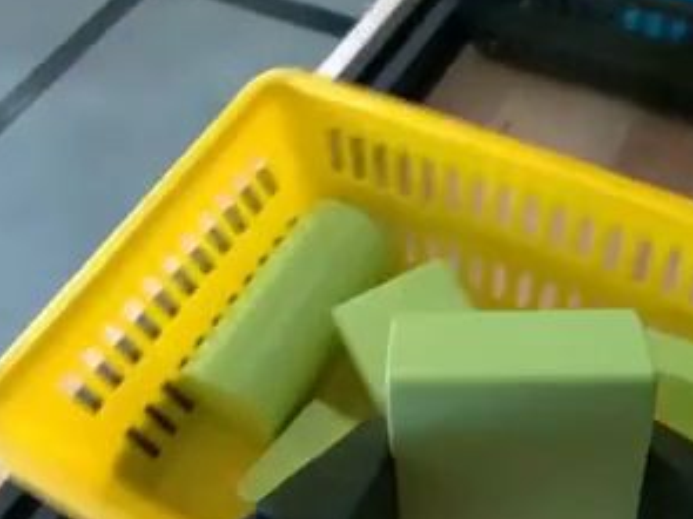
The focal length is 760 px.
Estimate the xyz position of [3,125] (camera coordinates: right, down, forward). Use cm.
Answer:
(-67.2, -26.1, 163.7)

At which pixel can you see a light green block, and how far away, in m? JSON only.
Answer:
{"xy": [515, 423], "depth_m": 0.087}

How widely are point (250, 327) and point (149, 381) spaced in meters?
0.027

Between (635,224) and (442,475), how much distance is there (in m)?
0.093

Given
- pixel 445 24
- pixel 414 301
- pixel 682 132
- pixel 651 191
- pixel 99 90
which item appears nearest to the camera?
pixel 651 191

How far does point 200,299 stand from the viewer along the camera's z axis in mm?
198

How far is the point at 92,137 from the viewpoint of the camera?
61.66 inches

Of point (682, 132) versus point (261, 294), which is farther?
point (682, 132)

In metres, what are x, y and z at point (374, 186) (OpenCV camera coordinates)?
(0.008, -0.019, 0.204)

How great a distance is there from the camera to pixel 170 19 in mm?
1742

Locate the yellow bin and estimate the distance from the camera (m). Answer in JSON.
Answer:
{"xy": [142, 318], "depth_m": 0.186}

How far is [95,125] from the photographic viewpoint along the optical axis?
1.588m

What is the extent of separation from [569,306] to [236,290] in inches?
3.44

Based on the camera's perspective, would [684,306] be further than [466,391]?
Yes

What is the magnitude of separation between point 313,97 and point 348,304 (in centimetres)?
5.2

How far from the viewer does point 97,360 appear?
0.178 m

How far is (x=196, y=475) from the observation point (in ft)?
0.644

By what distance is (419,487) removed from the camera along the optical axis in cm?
9.4

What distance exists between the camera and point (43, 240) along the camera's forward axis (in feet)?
4.697
